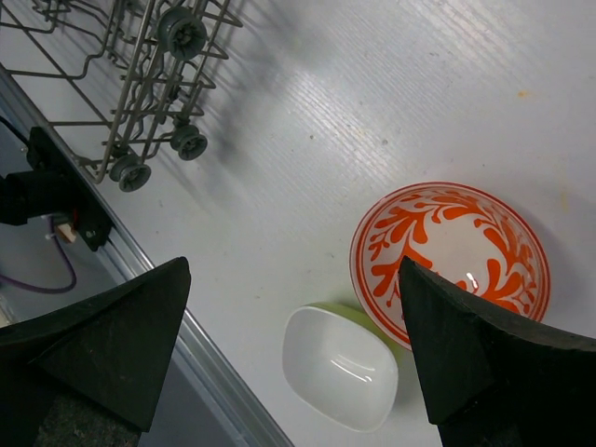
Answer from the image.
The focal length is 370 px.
closer to camera: point 136,33 or point 503,20? Format: JSON Answer: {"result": "point 503,20"}
closer to camera: point 250,163 or point 496,400? Format: JSON Answer: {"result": "point 496,400"}
closer to camera: point 6,207 or point 353,86? Format: JSON Answer: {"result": "point 353,86"}
i need the depth for point 485,31
Answer in mm. Format: JSON Answer: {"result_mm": 223}
